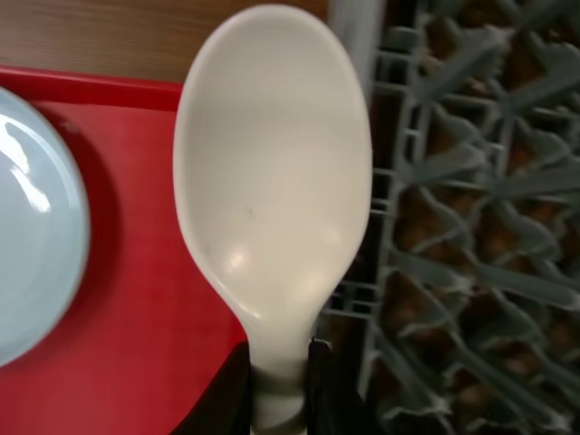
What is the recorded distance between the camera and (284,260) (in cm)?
9.4

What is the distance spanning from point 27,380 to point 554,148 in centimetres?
36.6

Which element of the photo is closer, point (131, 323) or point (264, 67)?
point (264, 67)

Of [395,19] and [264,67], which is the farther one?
[395,19]

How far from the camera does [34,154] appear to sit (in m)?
0.25

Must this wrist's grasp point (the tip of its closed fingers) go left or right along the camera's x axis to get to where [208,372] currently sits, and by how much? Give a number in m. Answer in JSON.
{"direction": "left", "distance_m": 0.051}

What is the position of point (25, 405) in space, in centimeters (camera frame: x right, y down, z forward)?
(-17.4, 12.4, 25.2)

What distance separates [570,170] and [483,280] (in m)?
0.09

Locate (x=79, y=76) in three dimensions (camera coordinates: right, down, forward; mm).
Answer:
(-130, -87, 237)

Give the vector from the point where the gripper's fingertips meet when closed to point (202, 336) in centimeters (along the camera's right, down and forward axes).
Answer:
(-5.4, 4.3, 16.0)

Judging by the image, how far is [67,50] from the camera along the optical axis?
0.25 metres

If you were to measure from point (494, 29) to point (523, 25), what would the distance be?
0.04 m

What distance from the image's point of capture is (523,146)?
249 millimetres

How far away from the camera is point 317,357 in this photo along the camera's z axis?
0.08m

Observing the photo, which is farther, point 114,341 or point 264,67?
point 114,341

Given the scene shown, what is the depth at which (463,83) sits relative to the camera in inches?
9.48

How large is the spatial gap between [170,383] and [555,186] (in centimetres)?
25.1

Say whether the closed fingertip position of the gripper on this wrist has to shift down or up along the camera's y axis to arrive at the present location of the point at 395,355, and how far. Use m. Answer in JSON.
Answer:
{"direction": "down", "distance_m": 0.050}

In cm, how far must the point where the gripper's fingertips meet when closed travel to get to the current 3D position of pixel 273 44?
7.9

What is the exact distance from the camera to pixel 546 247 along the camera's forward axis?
0.778ft

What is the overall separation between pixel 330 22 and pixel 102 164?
17.6 cm

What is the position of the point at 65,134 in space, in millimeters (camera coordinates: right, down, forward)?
(-146, -54, 249)

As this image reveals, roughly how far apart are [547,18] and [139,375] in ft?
1.14

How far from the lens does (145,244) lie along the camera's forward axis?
9.94 inches

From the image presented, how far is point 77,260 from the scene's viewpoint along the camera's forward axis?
0.796ft
